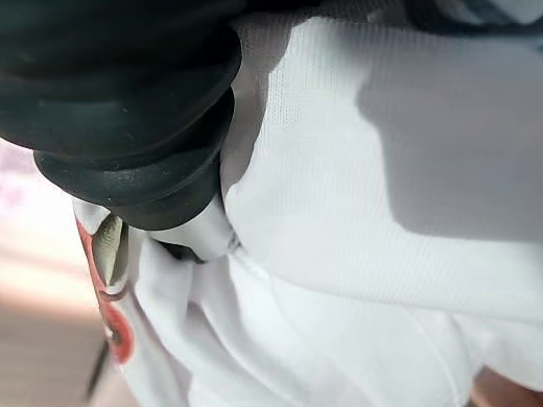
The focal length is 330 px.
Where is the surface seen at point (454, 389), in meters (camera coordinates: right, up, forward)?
(0.058, -0.060, 0.106)

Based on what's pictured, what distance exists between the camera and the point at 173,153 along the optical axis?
0.07 meters

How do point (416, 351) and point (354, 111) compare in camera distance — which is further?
point (416, 351)

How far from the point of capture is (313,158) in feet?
0.23

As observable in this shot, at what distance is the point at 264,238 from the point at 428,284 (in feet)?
0.13

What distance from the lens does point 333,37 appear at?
0.06m

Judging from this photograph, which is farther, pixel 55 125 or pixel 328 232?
pixel 328 232

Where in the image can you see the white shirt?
(405, 165)

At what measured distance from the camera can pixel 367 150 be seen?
0.236ft

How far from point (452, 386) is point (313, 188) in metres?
0.08

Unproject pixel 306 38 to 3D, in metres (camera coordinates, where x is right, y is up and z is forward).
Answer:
(0.007, 0.031, 0.065)

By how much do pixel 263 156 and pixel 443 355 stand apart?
8.4 centimetres

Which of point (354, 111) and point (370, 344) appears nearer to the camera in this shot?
point (354, 111)

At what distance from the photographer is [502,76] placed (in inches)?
2.80

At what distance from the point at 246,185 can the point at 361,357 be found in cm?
7.0

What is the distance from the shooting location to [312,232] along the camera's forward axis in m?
0.08

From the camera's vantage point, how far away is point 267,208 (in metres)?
0.08

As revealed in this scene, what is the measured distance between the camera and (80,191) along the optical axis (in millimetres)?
61
